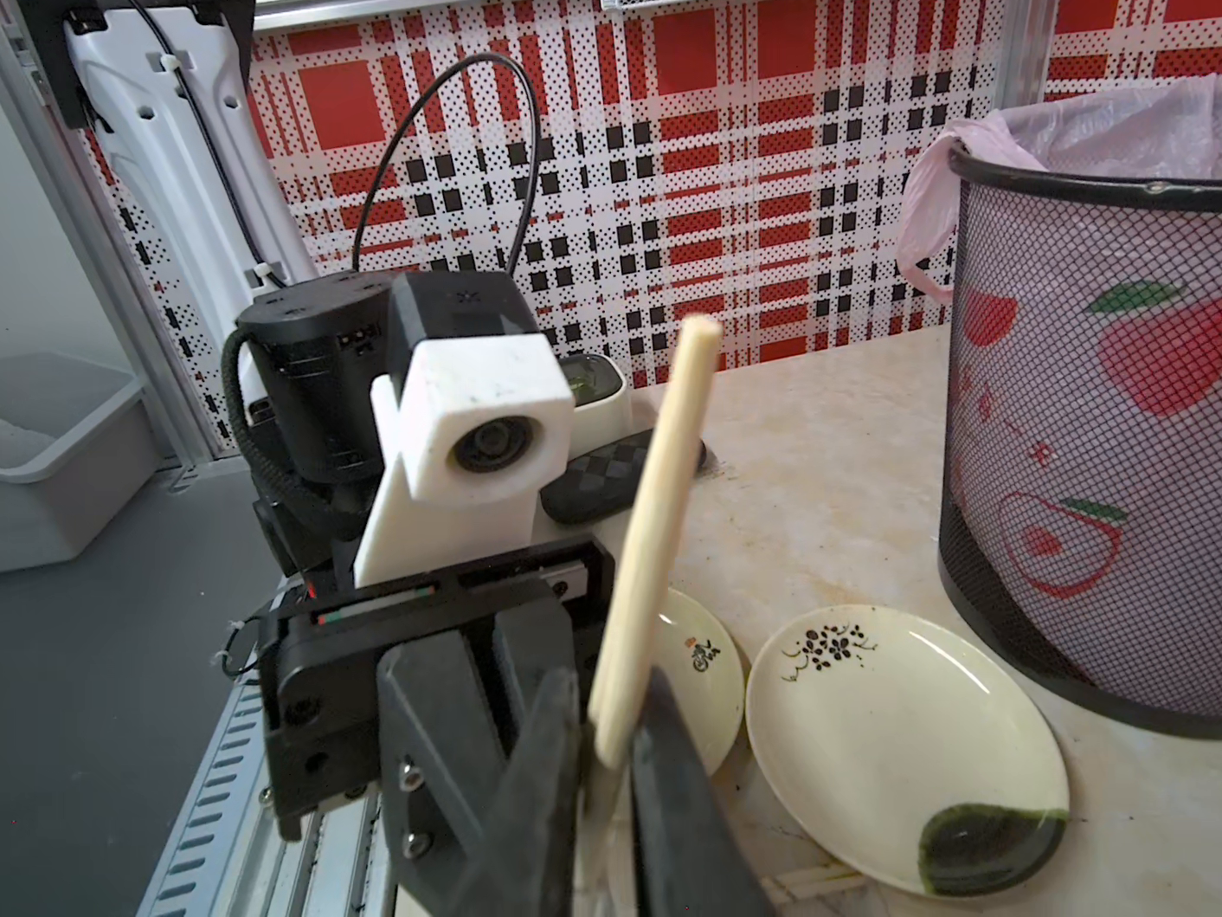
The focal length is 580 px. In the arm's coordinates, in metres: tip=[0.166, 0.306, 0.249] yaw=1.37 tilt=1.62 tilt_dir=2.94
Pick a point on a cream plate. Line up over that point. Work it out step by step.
Cream plate: pixel (906, 752)
Where the gripper would land: below the image
Offset right in the image ≈ 0.145 m
Offset up in the image ≈ 0.149 m
Image right, in the arm's axes = (cos(yaw), sin(yaw)) = (cos(1.37), sin(1.37)) = (0.199, 0.980)
Image up, in the arm's axes = (-sin(yaw), cos(yaw)) = (-0.980, 0.199)
Move = offset right × image right + offset up × image up = 0.145 × (0.199, 0.980) + 0.149 × (-0.980, 0.199) = (-0.117, 0.172) m
Goal = tip + move = (0.166, 0.306) + (-0.117, 0.172) = (0.049, 0.478) m
Length of the move = √((-0.117)² + 0.172²) = 0.208 m
Lined up before moving (within 0.02 m)? 0.208 ≥ 0.02, so no
